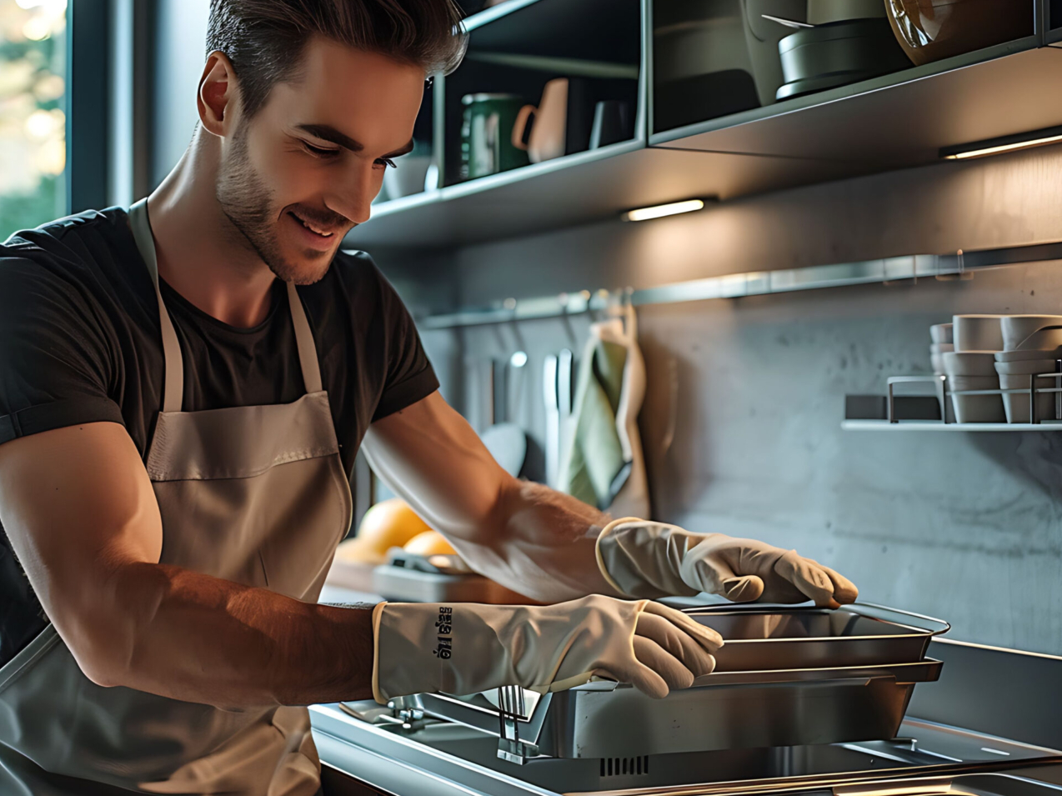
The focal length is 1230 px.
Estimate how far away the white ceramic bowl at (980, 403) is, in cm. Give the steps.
Edge pixels: (951, 400), (1002, 400)
True size ~ 5.7 cm
Apparent size = 1002 - 951 = 51 px
Depth = focal length * true size / apparent size = 1230 * 5.7 / 51 = 137.5 cm
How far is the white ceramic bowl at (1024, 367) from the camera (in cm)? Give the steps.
Edge pixels: (995, 368), (1055, 365)
True size ~ 6.6 cm
Apparent size = sqrt((1055 - 995)**2 + (368 - 365)**2) = 60 px
Depth = focal length * true size / apparent size = 1230 * 6.6 / 60 = 135.3 cm
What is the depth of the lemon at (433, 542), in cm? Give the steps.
Edge pixels: (403, 548), (452, 545)
True size ~ 8.2 cm
Apparent size = sqrt((452 - 403)**2 + (548 - 545)**2) = 49 px
Depth = focal length * true size / apparent size = 1230 * 8.2 / 49 = 205.8 cm
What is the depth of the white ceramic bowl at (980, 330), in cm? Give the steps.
Edge pixels: (953, 332), (1001, 332)
True size ~ 5.5 cm
Apparent size = 1001 - 953 = 48 px
Depth = focal length * true size / apparent size = 1230 * 5.5 / 48 = 140.9 cm
